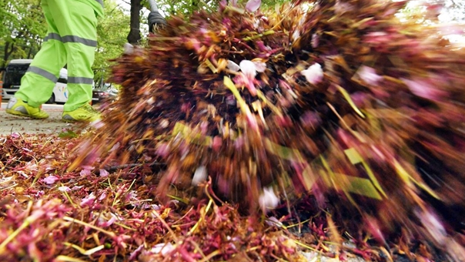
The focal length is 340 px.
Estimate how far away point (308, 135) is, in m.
0.89
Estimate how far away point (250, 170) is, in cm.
86.4
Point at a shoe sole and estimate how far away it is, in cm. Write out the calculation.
Pixel: (24, 115)
Endpoints: (5, 111), (48, 116)
Size in pixels = sqrt((48 - 5)^2 + (116 - 111)^2) = 43 px
Real size ≈ 28.9 cm
Distance = focal length * real size / size in pixels = 340 * 28.9 / 43 = 228.5 cm
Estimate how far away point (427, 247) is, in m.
0.85
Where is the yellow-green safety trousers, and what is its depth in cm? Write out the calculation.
Pixel: (62, 52)
Endpoints: (38, 106), (73, 0)
Size in pixels = sqrt((73 - 38)^2 + (106 - 0)^2) = 112 px
Real size ≈ 70.8 cm
Distance = focal length * real size / size in pixels = 340 * 70.8 / 112 = 214.9 cm
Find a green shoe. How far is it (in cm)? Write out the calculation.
Pixel: (25, 109)
Endpoints: (7, 104), (48, 116)
Size in pixels = sqrt((48 - 7)^2 + (116 - 104)^2) = 43 px
Real size ≈ 29.1 cm
Distance = focal length * real size / size in pixels = 340 * 29.1 / 43 = 230.1 cm
